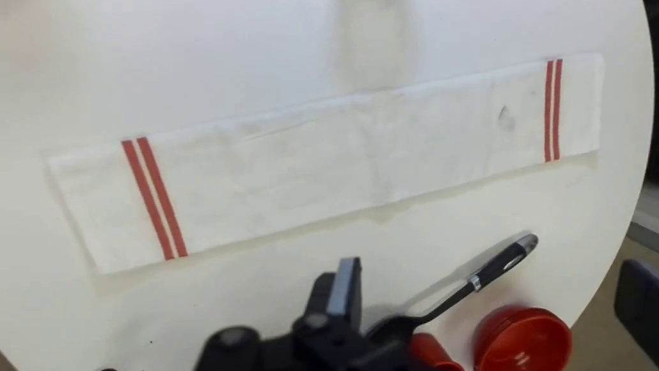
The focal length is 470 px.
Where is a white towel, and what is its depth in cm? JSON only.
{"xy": [178, 193], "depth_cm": 50.8}
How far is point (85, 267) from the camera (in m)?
0.501
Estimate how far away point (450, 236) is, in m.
0.662
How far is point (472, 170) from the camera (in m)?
0.635
